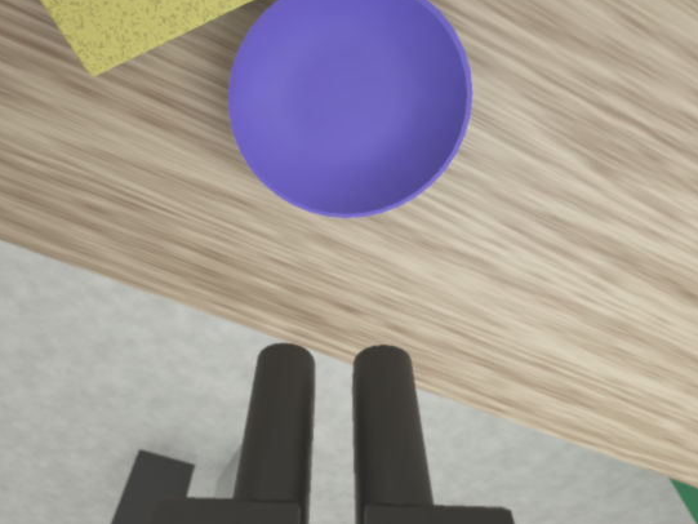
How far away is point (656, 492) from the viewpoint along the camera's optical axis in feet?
6.193

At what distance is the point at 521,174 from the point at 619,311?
0.157 meters

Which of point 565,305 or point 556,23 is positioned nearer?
point 556,23

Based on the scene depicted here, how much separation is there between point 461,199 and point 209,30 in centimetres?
19.1

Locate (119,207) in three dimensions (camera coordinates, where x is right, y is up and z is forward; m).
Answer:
(-0.163, 0.039, 0.323)

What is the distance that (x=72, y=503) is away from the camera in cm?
193.4

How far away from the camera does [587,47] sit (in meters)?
0.271

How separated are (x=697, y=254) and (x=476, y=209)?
0.552 feet

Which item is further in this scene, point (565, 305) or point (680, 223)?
point (565, 305)

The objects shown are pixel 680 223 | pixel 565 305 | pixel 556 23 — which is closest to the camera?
pixel 556 23

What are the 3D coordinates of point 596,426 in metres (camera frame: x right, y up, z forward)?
(0.238, -0.158, 0.477)

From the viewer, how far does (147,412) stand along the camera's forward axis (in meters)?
1.581

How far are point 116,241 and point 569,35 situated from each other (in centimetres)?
32.4

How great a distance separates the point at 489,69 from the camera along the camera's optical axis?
27.7cm

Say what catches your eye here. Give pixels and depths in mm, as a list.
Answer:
- bowl (350,96): 279 mm

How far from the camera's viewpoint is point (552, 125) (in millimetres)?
298

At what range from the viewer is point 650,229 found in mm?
344

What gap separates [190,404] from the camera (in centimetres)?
155.9
